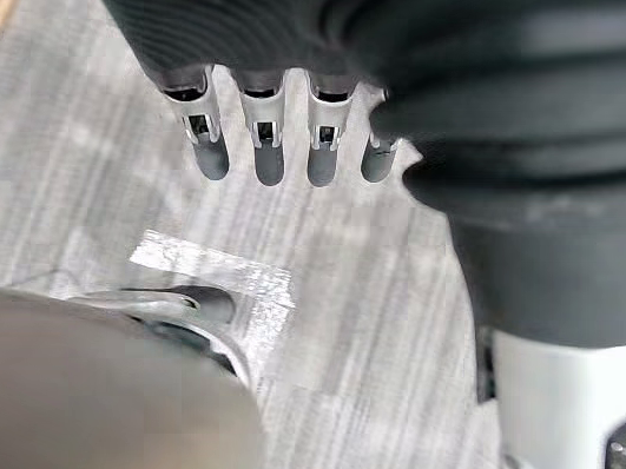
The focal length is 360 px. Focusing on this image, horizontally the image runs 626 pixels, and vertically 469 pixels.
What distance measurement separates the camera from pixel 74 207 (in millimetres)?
523

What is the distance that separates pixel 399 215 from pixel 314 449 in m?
0.400

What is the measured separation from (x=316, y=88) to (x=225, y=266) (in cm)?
46.5

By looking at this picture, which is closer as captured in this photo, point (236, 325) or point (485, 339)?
point (485, 339)

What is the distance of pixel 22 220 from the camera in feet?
1.677

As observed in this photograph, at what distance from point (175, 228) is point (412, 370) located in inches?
17.67

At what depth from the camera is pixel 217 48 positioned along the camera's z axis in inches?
3.20

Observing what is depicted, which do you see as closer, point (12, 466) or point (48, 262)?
point (12, 466)

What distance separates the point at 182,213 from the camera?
545 millimetres

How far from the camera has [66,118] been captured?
1.721 feet

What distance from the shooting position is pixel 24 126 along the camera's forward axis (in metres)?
0.515

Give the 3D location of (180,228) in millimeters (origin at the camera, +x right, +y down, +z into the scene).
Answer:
(-205, -10, 544)

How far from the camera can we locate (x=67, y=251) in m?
0.520

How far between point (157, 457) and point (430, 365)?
0.562 m

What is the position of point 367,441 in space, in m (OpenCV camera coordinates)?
(0.088, 0.336, 0.573)

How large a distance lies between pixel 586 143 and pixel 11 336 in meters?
0.156

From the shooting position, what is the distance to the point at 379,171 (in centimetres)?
15.6

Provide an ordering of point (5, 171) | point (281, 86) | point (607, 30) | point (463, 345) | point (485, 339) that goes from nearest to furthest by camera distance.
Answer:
1. point (607, 30)
2. point (485, 339)
3. point (281, 86)
4. point (5, 171)
5. point (463, 345)

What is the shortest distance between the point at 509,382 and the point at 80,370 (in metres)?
0.128

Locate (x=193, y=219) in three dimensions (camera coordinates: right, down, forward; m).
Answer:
(-0.185, -0.022, 0.546)

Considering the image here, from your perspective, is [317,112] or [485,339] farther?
[317,112]

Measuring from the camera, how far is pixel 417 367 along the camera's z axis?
0.593m

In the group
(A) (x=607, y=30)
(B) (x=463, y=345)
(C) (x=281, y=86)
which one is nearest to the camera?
(A) (x=607, y=30)
